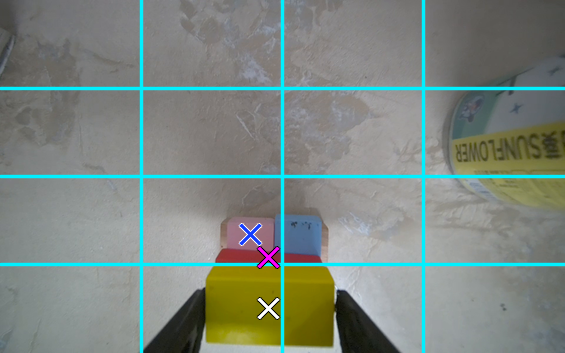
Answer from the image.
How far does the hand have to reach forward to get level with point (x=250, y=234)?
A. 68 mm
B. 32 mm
B
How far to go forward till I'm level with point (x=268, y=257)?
20 mm
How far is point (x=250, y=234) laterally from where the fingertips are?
12 mm left
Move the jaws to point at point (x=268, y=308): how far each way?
1 mm left; 7 mm down
